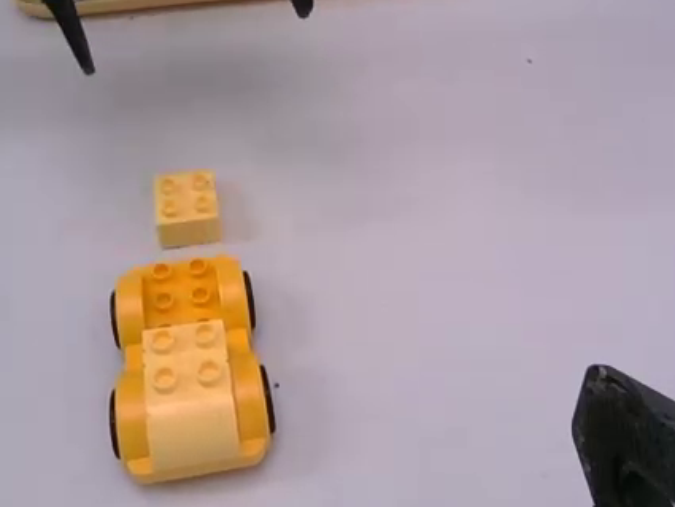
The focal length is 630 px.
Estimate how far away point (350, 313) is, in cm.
29.3
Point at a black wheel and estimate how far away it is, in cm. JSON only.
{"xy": [264, 379], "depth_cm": 24.1}
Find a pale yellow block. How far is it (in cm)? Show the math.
Pixel: (188, 371)
Endpoints: (178, 326), (198, 471)
Apparent span = √((198 - 178)² + (471 - 326)²) = 146 px
True span ≈ 5.2 cm
Distance from the camera = focal length × true span / apparent span = 630 × 5.2 / 146 = 22.4 cm
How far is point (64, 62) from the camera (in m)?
0.447
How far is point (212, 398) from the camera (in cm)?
22.2
